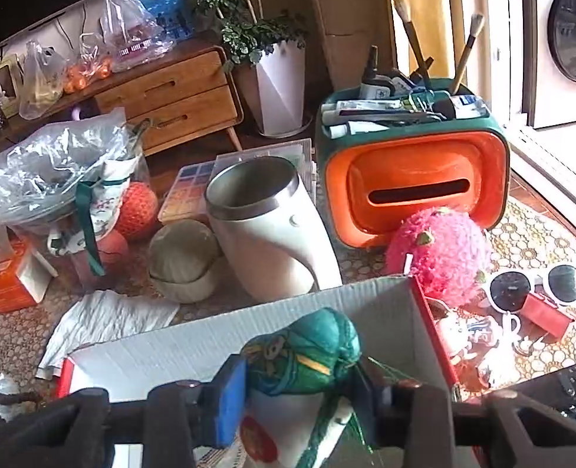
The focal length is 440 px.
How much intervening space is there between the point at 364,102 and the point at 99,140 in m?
0.314

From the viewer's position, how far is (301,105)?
1767 mm

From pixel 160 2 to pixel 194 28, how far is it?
0.635 ft

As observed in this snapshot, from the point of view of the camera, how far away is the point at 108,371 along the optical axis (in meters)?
0.325

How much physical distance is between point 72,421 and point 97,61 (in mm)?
1778

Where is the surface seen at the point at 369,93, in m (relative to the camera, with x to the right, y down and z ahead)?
(0.085, -0.149, 0.442)

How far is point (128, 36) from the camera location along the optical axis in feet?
4.965

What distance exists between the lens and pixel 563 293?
358mm

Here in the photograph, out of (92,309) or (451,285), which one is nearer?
(451,285)

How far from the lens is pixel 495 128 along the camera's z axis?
1.181ft

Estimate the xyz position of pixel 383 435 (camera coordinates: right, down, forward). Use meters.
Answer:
(0.021, 0.045, 0.090)

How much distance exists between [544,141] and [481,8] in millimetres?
598

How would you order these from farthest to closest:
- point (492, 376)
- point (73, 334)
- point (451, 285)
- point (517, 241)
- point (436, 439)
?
point (73, 334)
point (517, 241)
point (451, 285)
point (492, 376)
point (436, 439)

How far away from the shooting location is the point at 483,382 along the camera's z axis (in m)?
0.320

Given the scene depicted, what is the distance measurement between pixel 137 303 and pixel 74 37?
166.8 cm

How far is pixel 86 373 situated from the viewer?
0.321 meters

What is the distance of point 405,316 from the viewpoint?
0.318m

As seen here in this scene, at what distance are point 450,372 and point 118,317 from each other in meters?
0.389

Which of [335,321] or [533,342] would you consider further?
[533,342]

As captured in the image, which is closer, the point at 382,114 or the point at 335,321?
the point at 335,321

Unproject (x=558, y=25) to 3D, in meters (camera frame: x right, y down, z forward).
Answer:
(0.991, -0.798, 1.276)

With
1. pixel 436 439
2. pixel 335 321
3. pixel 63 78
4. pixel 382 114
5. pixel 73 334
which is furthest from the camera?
pixel 63 78

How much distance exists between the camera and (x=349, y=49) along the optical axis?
5.116 ft
